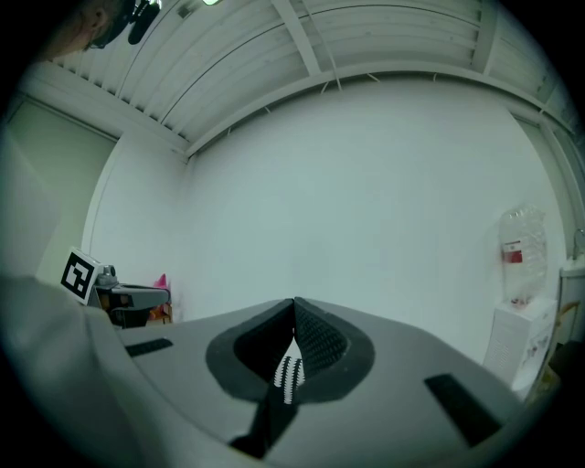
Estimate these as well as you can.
The camera is separated from the spot at 176,259 by 4 ft.
Comparing the spot at 237,140 with the spot at 334,139, the object at greater depth is the spot at 237,140.
Measured in 3D, the distance from the spot at 334,139 to the spot at 171,191 is 6 ft.
In the real scene, the spot at 329,300 and the spot at 176,259 are separated by 5 ft, point to point.
From the viewpoint of this photo, the spot at 348,301 is 2 ft away.
Between the spot at 329,300 and the spot at 186,213, the one that lies farther from the camera is the spot at 186,213.
The Euclidean distance from the spot at 237,140 to the spot at 186,213 measures 3 ft.
